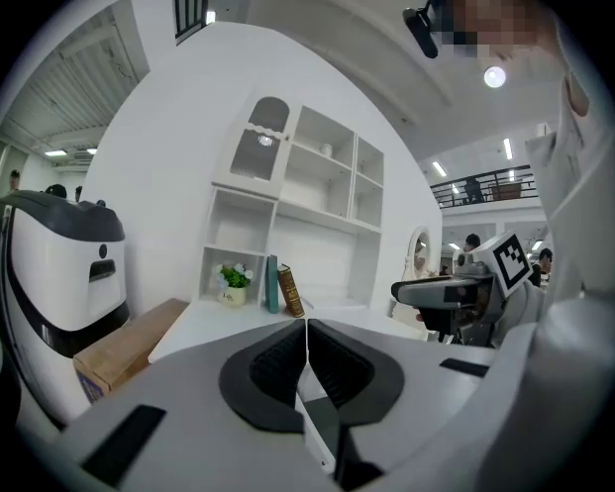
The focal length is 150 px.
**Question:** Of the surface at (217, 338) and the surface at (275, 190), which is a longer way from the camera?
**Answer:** surface at (275, 190)

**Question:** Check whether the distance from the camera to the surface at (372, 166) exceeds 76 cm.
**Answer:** yes

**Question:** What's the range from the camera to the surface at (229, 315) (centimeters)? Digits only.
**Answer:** 49.8

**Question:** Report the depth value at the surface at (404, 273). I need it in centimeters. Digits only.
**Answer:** 144.5

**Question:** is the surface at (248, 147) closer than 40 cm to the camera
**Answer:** no

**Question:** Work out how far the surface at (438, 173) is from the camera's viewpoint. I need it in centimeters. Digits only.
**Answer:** 371.4

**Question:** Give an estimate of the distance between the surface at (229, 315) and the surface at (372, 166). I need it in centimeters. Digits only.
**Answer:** 132.0

